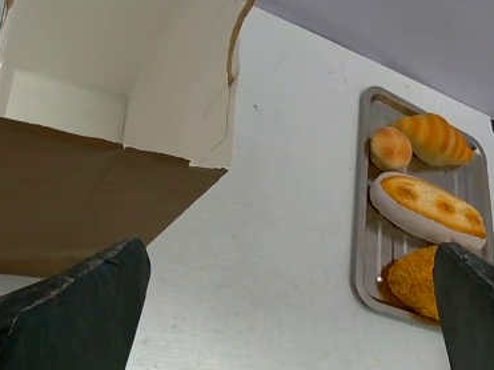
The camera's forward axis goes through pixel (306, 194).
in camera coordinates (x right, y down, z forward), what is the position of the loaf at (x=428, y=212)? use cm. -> [16.0, 2.4, 69.2]
